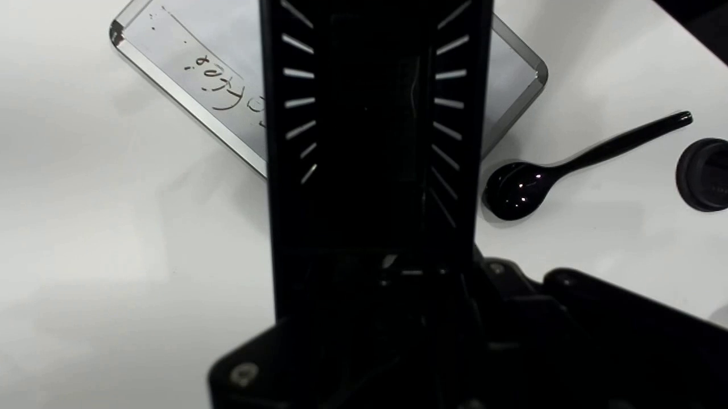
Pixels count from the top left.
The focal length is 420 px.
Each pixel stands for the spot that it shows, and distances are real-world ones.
distance from the spot at pixel (542, 261) to the spot at pixel (573, 274)? 355 mm
What's the camera depth reading for the spot at pixel (573, 274)? 122 mm
Estimate the distance from the camera to the spot at pixel (205, 36). 413 mm
Can you tell how far the spot at pixel (168, 95) is from the camera? 413 mm
What distance separates the spot at pixel (542, 261) from the camera? 450 mm
depth of the spot at pixel (102, 219) 413 mm
